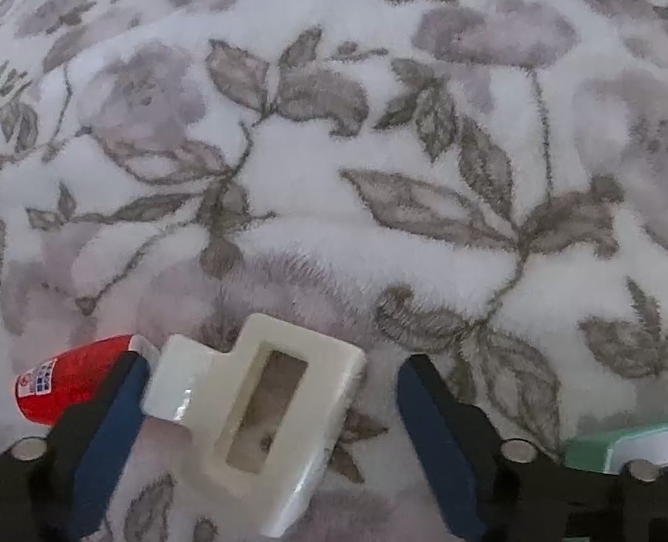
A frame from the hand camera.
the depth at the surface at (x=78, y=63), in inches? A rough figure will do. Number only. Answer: 8
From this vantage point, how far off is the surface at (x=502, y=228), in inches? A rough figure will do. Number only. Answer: 5
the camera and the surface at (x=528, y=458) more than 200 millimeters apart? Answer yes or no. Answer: no
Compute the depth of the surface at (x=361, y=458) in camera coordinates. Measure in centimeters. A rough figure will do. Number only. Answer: 13
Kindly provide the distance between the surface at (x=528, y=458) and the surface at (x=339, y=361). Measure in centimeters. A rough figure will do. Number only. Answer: 5
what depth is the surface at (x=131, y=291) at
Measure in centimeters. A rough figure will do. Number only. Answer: 15
